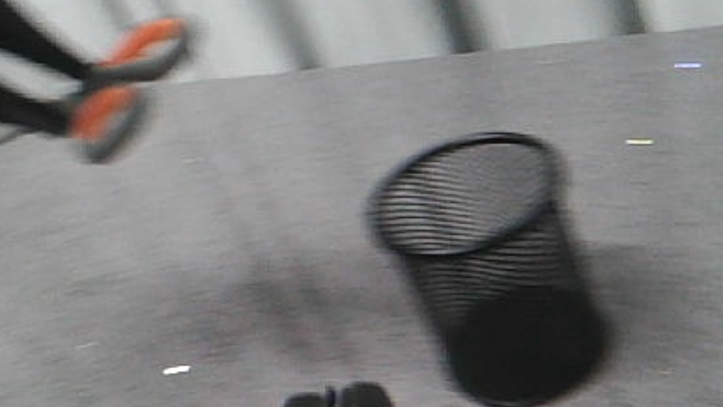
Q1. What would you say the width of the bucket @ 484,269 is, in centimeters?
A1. 7.0 centimeters

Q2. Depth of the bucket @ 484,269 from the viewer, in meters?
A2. 0.366 meters

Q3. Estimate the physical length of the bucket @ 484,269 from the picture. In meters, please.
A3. 0.124 meters

